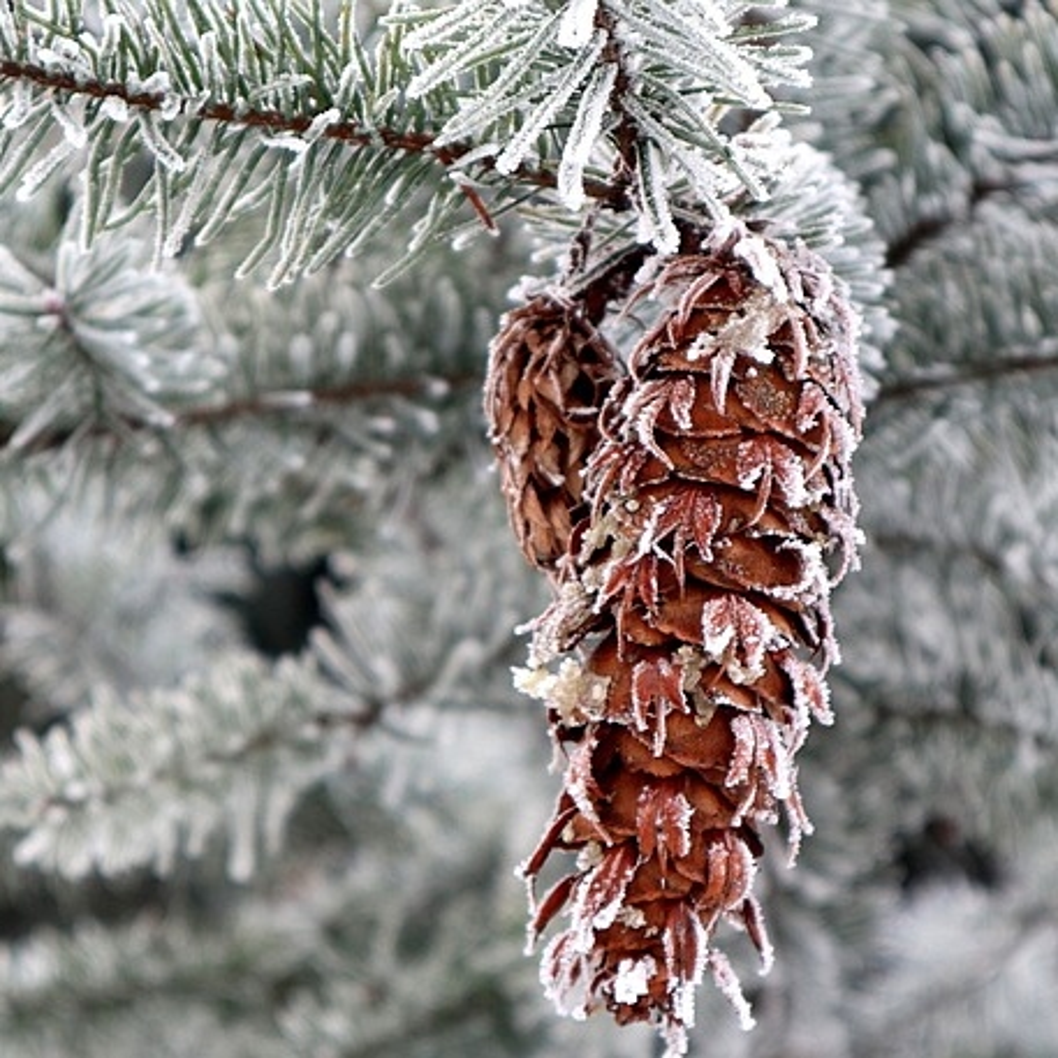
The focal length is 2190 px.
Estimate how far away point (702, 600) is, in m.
0.226
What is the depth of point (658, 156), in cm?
23.0
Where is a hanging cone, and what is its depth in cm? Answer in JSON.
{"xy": [547, 417], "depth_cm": 24.4}
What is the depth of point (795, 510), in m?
0.228
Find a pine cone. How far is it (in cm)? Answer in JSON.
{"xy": [698, 628], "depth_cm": 22.5}
